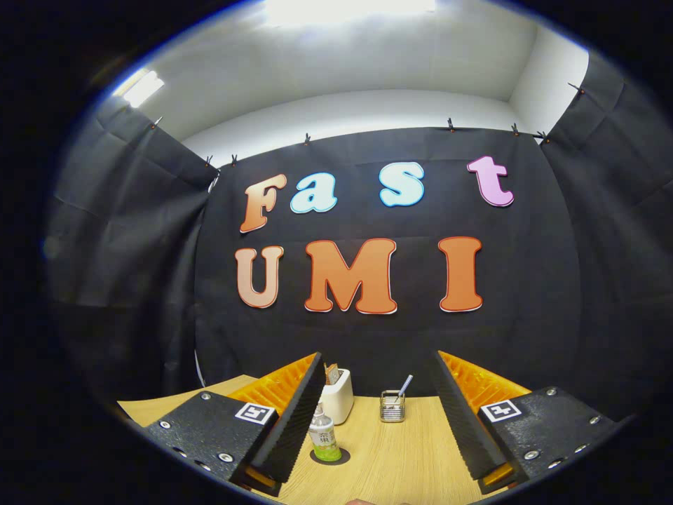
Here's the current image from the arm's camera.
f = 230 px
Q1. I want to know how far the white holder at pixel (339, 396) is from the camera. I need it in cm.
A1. 50.5

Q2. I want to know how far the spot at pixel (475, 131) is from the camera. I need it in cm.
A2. 84.6

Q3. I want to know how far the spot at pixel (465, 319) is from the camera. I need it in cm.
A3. 63.1

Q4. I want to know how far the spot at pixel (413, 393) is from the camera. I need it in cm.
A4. 62.1

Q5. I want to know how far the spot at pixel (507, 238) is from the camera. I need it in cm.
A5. 64.9

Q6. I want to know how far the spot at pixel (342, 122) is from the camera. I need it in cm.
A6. 146.8

